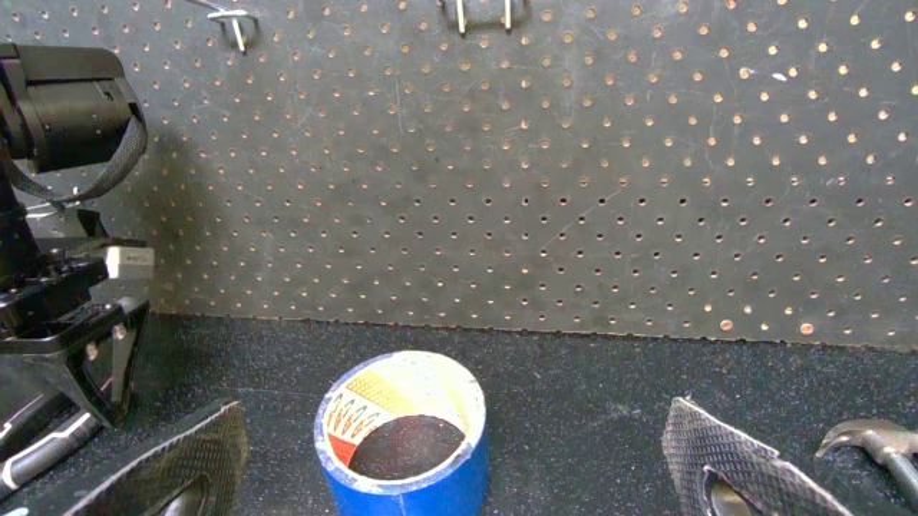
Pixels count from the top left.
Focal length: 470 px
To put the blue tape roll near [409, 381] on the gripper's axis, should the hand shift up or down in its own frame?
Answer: Down
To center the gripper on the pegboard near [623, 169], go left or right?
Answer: Right
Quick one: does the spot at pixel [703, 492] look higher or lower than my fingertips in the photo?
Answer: Lower
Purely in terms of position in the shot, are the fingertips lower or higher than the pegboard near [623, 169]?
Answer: Lower
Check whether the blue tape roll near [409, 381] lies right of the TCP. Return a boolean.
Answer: False
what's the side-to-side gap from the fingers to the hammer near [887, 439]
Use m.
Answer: 0.221 metres right
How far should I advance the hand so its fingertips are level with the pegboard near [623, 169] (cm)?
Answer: Around 23.1 centimetres
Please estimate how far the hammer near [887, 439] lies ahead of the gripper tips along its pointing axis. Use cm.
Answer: Around 10.1 centimetres
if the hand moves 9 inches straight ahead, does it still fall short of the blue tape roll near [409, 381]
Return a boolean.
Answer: False
